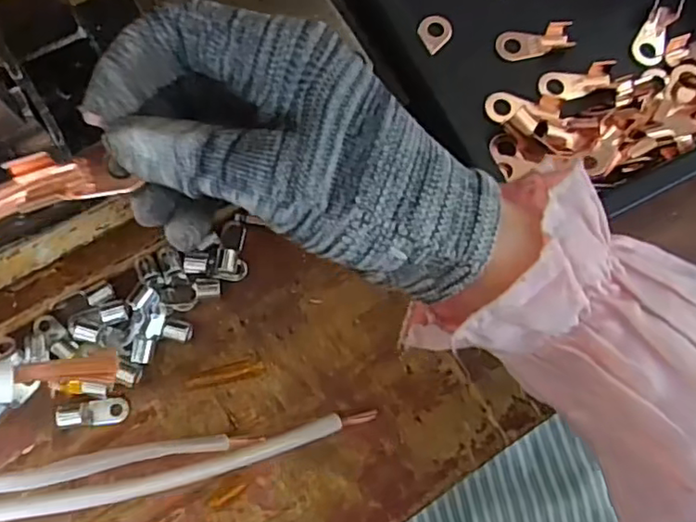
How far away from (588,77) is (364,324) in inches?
7.51

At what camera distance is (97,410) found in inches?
12.01

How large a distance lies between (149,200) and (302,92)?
0.203 ft

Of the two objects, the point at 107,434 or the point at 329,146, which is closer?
the point at 329,146

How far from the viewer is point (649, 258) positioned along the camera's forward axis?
22.4cm

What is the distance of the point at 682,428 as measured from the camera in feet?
0.660

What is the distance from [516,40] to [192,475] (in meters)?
0.292

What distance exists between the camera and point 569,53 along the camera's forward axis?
0.359 meters

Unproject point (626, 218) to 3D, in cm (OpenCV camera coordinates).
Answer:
(15.1, -2.3, 34.0)

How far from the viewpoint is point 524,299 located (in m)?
0.194

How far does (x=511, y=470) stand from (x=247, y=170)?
0.396m

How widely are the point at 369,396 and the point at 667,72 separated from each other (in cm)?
25.1

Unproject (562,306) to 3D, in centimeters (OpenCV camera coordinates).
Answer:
(6.7, 1.4, 19.6)

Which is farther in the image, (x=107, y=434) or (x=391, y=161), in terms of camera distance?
(x=107, y=434)

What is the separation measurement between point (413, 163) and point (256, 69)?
0.054 m

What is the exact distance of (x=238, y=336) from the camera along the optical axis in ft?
1.042

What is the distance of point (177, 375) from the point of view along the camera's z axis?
0.312 metres

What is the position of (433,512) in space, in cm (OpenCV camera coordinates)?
(6.5, 19.2, 47.9)

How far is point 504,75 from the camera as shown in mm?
356

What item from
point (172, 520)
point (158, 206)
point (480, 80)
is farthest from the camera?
point (480, 80)

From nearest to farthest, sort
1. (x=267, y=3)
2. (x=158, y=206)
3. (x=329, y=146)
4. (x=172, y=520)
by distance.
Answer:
1. (x=329, y=146)
2. (x=158, y=206)
3. (x=267, y=3)
4. (x=172, y=520)

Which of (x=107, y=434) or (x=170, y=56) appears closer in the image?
(x=170, y=56)

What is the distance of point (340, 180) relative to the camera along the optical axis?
17.3cm
